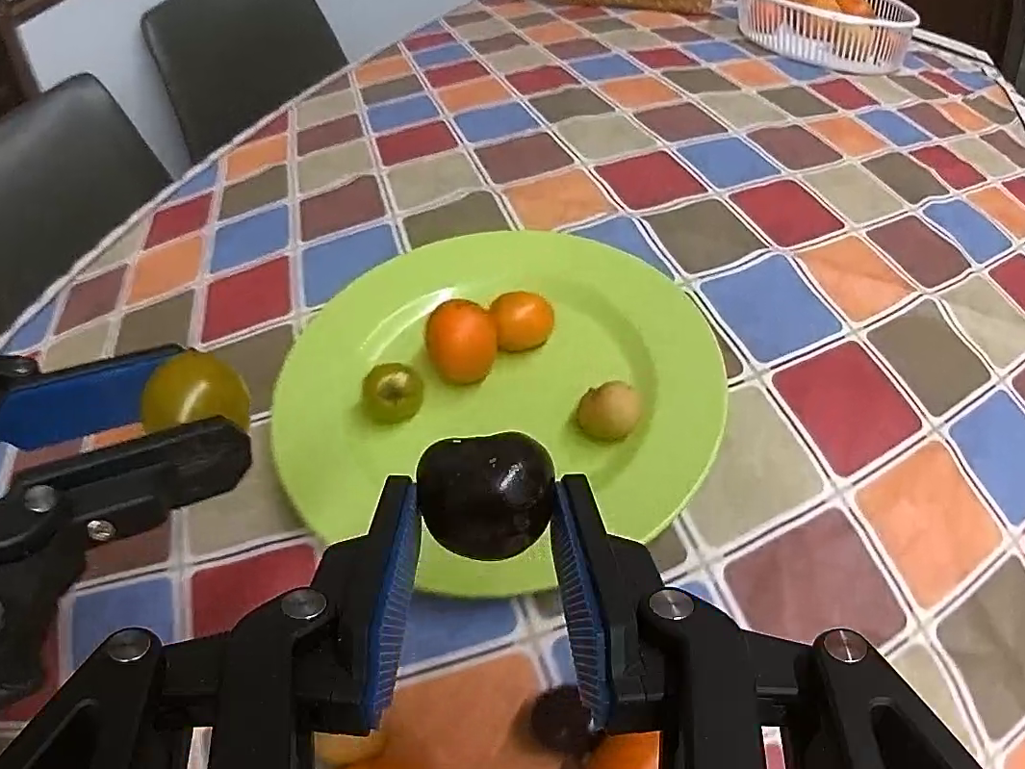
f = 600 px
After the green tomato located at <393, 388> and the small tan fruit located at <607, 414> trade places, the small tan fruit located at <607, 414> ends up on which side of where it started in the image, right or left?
left
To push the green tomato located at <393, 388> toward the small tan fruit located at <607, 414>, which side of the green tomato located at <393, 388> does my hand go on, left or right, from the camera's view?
left
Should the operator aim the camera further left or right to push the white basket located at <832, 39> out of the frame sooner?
left
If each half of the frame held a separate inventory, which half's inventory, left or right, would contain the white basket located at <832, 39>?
right
